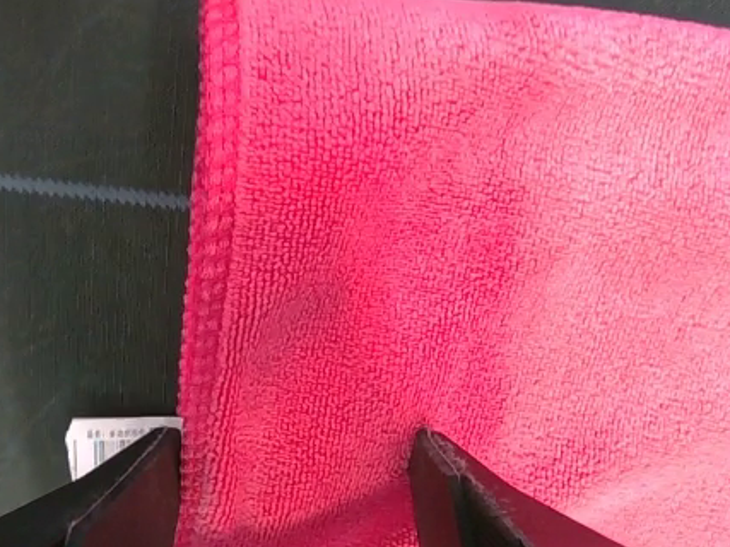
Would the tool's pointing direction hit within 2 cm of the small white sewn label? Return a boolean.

false

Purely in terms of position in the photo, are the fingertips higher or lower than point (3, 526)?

higher

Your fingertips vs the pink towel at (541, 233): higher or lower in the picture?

lower

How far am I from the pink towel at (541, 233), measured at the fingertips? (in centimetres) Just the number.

6.8

